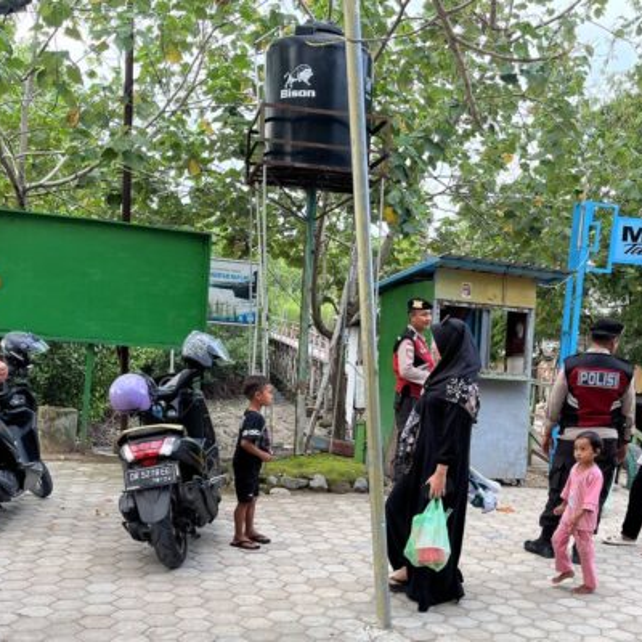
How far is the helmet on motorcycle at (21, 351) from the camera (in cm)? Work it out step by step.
Edges: (0, 348), (49, 348)
Actual size: about 34.8 cm
Size in pixels = 49 - 0 = 49 px
Focal length: about 770 px
Depth = focal length * actual size / size in pixels = 770 * 34.8 / 49 = 546.9 cm
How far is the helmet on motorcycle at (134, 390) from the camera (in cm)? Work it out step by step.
Edges: (107, 393), (154, 393)
Actual size: about 28.1 cm
Size in pixels = 154 - 107 = 47 px
Depth = focal length * actual size / size in pixels = 770 * 28.1 / 47 = 460.4 cm
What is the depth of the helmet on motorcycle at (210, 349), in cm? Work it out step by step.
Edges: (183, 341), (234, 362)
Actual size: about 36.5 cm
Size in pixels = sqrt((234 - 183)^2 + (362 - 341)^2) = 55 px
Depth = focal length * actual size / size in pixels = 770 * 36.5 / 55 = 511.0 cm
